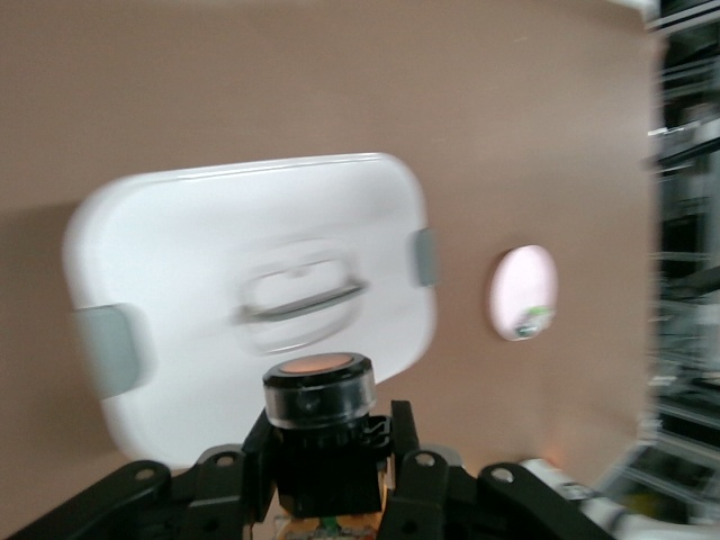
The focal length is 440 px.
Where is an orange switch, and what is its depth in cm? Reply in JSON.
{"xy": [320, 388], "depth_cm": 12.4}
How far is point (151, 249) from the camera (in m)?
0.319
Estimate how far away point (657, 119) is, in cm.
116.9
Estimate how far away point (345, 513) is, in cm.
12.5
